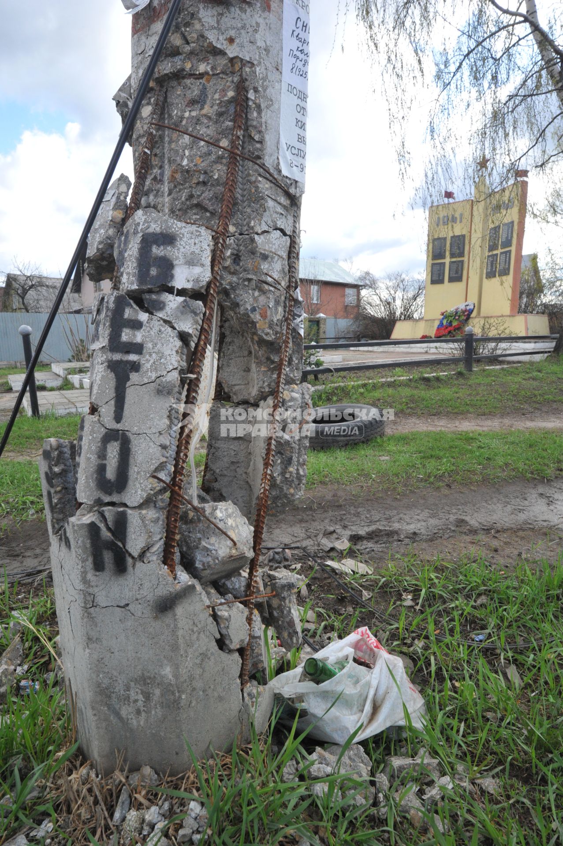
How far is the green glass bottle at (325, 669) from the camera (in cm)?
185.4
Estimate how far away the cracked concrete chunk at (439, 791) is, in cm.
159.8
